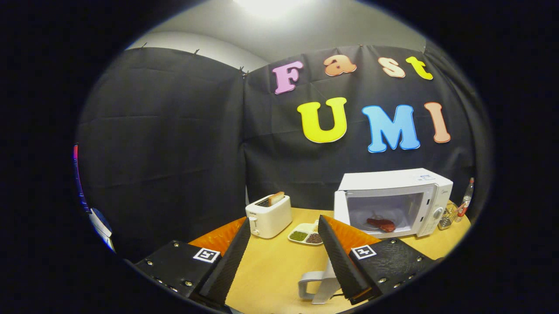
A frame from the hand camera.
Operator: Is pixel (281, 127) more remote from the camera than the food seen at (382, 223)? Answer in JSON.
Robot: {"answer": true}
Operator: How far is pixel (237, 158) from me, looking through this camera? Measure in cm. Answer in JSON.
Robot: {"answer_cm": 96}
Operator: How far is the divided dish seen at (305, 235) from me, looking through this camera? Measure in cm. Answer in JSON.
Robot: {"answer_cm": 49}
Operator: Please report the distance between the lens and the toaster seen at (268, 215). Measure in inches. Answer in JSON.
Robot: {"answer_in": 18}
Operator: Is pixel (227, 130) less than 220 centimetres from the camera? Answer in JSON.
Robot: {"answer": true}
